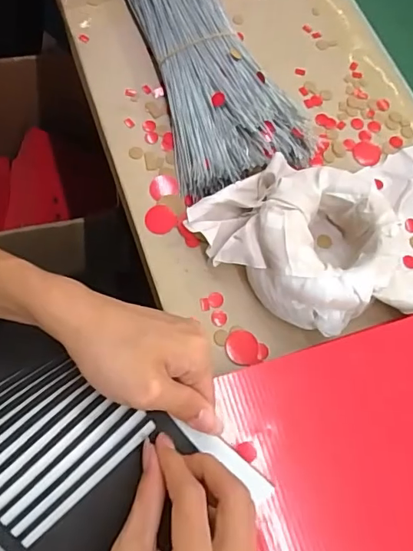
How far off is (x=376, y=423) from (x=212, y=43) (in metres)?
0.367

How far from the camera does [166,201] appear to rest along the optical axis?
451mm

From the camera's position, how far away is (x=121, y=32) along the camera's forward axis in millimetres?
490

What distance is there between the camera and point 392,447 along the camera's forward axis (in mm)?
392

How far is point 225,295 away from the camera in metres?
0.435

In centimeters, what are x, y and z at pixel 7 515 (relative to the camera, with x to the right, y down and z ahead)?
(-12.5, 14.2, 31.1)

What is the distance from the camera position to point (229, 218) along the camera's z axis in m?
0.436

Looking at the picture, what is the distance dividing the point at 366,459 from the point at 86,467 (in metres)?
0.207

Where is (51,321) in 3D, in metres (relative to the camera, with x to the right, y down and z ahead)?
(-0.097, 0.024, 0.292)

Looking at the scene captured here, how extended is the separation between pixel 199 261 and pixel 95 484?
200 millimetres

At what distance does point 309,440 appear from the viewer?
0.392m

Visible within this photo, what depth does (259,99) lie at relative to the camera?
0.435 m

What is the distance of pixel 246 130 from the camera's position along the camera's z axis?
0.438 m

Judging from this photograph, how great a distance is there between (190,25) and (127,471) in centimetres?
39.8

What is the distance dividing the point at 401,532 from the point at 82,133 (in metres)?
0.809

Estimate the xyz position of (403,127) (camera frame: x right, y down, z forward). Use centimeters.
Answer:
(20.6, -16.4, 50.4)

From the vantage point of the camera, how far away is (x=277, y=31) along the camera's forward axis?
0.526 m

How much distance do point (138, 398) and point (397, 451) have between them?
0.718ft
